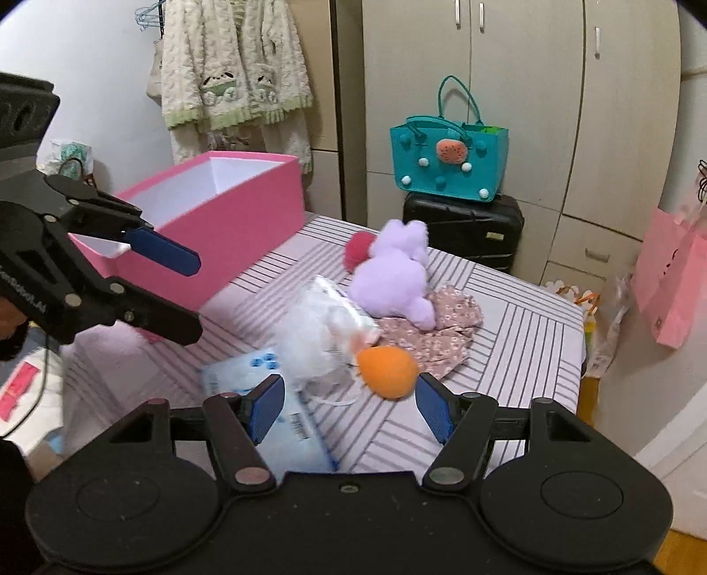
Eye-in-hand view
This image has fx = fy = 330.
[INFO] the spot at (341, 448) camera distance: 22 centimeters
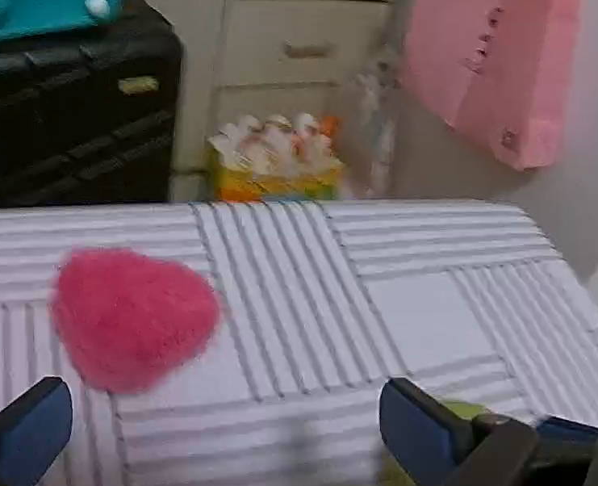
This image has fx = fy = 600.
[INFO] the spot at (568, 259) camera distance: 81 centimeters
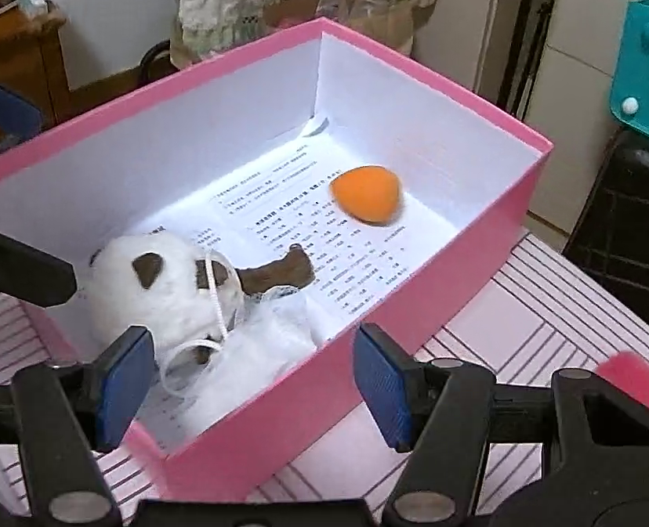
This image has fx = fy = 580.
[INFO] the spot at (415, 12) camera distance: 124 centimeters
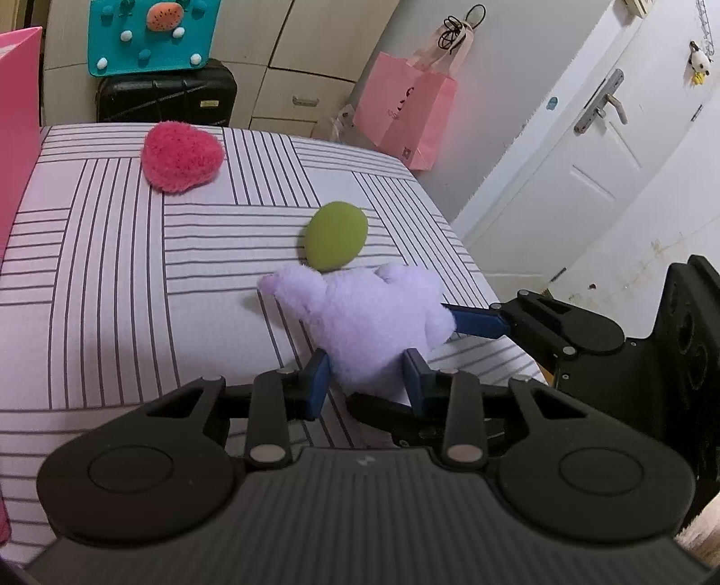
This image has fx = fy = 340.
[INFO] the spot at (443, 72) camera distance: 74 centimeters
